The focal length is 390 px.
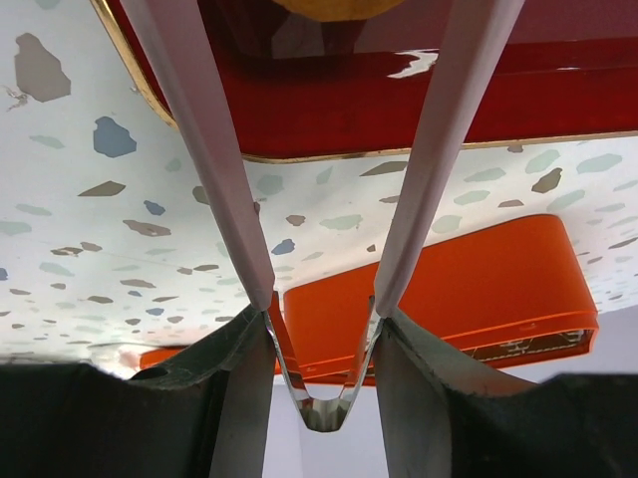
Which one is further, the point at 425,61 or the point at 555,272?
the point at 555,272

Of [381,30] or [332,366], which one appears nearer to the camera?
[381,30]

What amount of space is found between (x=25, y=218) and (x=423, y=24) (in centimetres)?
16.2

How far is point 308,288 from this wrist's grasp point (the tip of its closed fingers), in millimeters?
112

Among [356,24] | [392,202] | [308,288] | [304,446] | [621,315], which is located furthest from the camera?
[304,446]

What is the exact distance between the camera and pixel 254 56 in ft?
0.320

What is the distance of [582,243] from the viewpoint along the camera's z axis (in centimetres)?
25.1

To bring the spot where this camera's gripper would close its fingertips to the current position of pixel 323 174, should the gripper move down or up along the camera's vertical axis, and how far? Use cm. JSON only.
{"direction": "up", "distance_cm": 4.5}

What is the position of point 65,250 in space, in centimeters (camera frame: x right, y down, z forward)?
(-12.3, 0.2, 18.2)

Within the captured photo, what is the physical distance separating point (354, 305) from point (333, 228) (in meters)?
0.066

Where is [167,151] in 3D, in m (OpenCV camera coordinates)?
(-0.052, -0.031, 0.128)

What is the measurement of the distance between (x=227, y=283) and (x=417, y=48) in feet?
0.608

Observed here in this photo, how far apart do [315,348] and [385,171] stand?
132 mm

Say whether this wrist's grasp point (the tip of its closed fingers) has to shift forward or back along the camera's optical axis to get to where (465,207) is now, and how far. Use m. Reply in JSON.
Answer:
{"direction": "forward", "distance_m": 0.039}

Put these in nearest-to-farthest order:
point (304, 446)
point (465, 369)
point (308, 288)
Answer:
point (465, 369)
point (308, 288)
point (304, 446)

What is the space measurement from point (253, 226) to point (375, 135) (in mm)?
42

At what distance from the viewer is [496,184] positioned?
171 mm

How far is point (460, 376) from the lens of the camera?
2.50 inches

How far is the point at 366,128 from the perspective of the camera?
4.31 inches

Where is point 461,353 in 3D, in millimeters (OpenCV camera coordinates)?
(29, 23, 84)

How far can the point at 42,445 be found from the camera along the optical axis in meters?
0.031

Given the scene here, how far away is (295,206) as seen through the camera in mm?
170

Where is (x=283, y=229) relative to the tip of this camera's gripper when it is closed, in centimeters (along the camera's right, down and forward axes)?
(-1.9, -2.5, 3.8)

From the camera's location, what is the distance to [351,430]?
0.775m

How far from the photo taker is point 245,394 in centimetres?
8.8

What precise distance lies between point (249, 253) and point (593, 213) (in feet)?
0.653

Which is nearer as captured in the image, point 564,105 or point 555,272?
point 564,105
